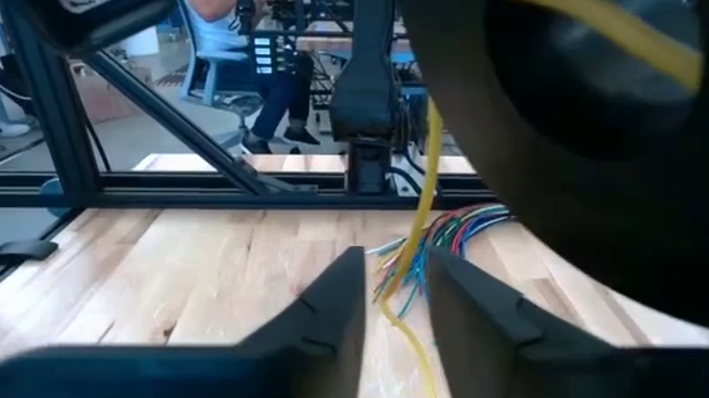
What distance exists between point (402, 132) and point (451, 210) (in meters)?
0.114

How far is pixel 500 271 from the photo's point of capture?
39.7cm

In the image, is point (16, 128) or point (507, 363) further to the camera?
point (16, 128)

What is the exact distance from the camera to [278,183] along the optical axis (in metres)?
0.510

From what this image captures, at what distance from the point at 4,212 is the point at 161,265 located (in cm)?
25.2

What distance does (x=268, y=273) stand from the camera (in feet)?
1.288

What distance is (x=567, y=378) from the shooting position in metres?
0.047

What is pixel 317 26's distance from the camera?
1829 mm

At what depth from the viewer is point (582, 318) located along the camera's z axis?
1.123ft

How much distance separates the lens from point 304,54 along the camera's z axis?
189.8 cm

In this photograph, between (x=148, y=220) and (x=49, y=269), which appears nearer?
(x=49, y=269)

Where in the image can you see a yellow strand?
(424, 214)

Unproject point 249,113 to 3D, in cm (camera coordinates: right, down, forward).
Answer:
(-53.1, -43.4, 207.2)

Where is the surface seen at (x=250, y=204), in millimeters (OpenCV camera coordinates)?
(-127, 6, 500)

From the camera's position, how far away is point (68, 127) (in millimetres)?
461

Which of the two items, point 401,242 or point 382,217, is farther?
point 382,217

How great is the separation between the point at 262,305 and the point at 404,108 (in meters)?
0.257

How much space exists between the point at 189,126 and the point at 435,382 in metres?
0.367
